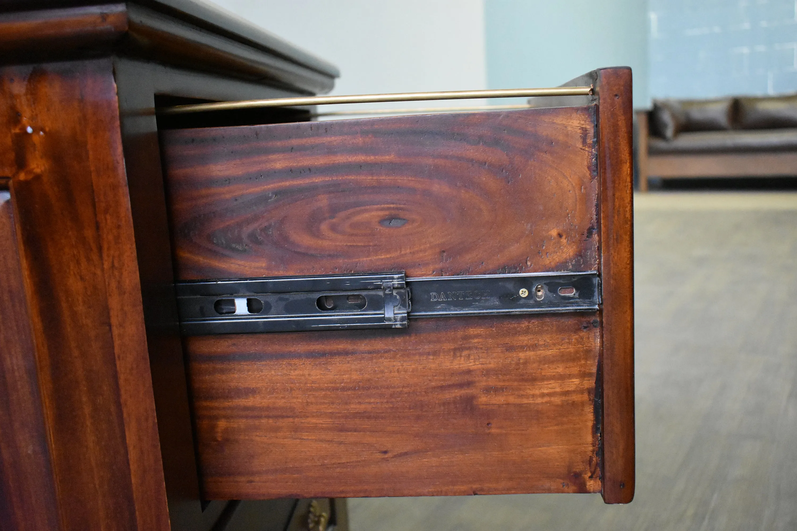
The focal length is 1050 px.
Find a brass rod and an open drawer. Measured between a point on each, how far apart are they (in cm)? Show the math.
Brass rod: pixel (378, 99), depth ≈ 77.8 cm
Open drawer: pixel (435, 313), depth ≈ 74.3 cm
Difference across the image ≈ 16.2 cm
Depth difference = 77.8 − 74.3 = 3.5 cm
Distance = √(difference across the image² + depth difference²) = √(16.2² + 3.5²) = 16.6 cm
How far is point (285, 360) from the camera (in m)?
0.76
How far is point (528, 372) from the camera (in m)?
0.75
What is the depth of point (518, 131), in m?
0.72
